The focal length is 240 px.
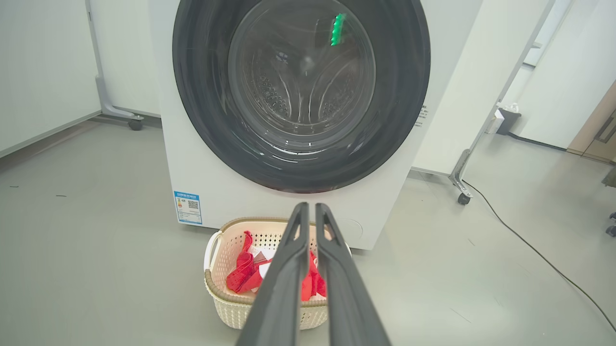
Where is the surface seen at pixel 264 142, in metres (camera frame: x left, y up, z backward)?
(0.086, 0.045, -0.474)

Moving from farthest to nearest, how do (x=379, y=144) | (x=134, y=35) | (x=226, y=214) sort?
(x=134, y=35), (x=226, y=214), (x=379, y=144)

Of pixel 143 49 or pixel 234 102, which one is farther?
pixel 143 49

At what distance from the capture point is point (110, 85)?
0.962m

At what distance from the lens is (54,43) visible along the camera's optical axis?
727 millimetres

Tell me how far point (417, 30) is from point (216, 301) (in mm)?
523

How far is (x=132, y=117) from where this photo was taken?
0.998m

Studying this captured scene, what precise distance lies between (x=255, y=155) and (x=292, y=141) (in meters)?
0.080

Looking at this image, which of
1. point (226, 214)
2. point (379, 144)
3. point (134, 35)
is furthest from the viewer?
point (134, 35)

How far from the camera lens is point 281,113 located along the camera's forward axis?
1.561ft

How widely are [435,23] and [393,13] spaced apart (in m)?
0.072

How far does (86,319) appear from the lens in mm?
398

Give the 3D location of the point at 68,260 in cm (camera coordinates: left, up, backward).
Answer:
(51.1, -20.4, -47.2)

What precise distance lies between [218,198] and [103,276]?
0.917 feet

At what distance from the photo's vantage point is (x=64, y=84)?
801 millimetres

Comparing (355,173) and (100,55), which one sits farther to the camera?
(100,55)

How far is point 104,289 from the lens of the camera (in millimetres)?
450

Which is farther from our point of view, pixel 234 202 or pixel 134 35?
pixel 134 35

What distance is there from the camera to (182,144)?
1.606 feet

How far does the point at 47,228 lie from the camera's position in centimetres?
51.3

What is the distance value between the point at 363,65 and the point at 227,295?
0.445 meters

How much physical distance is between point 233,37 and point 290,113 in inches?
6.49

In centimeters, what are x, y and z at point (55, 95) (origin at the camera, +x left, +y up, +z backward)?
(88.6, 24.6, -77.7)
